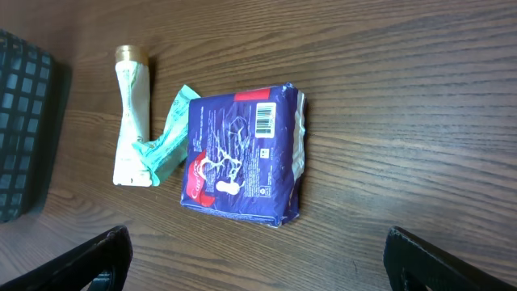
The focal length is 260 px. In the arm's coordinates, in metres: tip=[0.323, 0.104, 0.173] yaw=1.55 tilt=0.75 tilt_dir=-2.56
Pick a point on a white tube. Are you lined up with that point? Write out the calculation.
White tube: pixel (132, 175)
Going straight down, the gripper lands at: (344, 208)
Gap right in the picture ~ -0.270 m
Gap up in the picture ~ 0.035 m
Picture right, in the arm's axes = (cos(yaw), sin(yaw)) = (cos(1.55), sin(1.55)) = (0.021, 1.000)
Picture up, in the arm's axes = (-sin(yaw), cos(yaw)) = (-1.000, 0.021)
Move = gap right * picture right + gap up * picture up = -0.270 * (0.021, 1.000) + 0.035 * (-1.000, 0.021) = (-0.041, -0.269) m
Target = tip + move = (0.323, 0.104) + (-0.041, -0.269) = (0.282, -0.165) m
Length of the move = sqrt((-0.041)**2 + (-0.269)**2) = 0.272 m
Lined up (within 0.02 m)? 0.272 >= 0.02, so no
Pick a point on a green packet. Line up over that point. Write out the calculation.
Green packet: pixel (162, 153)
Going straight down, the gripper lands at: (344, 208)
Gap right in the picture ~ -0.213 m
Gap up in the picture ~ 0.063 m
Picture right, in the arm's axes = (cos(yaw), sin(yaw)) = (cos(1.55), sin(1.55)) = (0.021, 1.000)
Picture up, in the arm's axes = (-sin(yaw), cos(yaw)) = (-1.000, 0.021)
Move = gap right * picture right + gap up * picture up = -0.213 * (0.021, 1.000) + 0.063 * (-1.000, 0.021) = (-0.067, -0.212) m
Target = tip + move = (0.323, 0.104) + (-0.067, -0.212) = (0.256, -0.108) m
Length of the move = sqrt((-0.067)**2 + (-0.212)**2) = 0.222 m
Lined up to begin with (within 0.02 m)? 0.222 >= 0.02, so no
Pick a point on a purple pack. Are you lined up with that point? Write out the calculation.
Purple pack: pixel (245, 165)
Going straight down, the gripper lands at: (344, 208)
Gap right in the picture ~ -0.078 m
Gap up in the picture ~ 0.040 m
Picture right, in the arm's axes = (cos(yaw), sin(yaw)) = (cos(1.55), sin(1.55)) = (0.021, 1.000)
Picture up, in the arm's axes = (-sin(yaw), cos(yaw)) = (-1.000, 0.021)
Move = gap right * picture right + gap up * picture up = -0.078 * (0.021, 1.000) + 0.040 * (-1.000, 0.021) = (-0.042, -0.077) m
Target = tip + move = (0.323, 0.104) + (-0.042, -0.077) = (0.281, 0.027) m
Length of the move = sqrt((-0.042)**2 + (-0.077)**2) = 0.088 m
Lined up (within 0.02 m)? 0.088 >= 0.02, so no
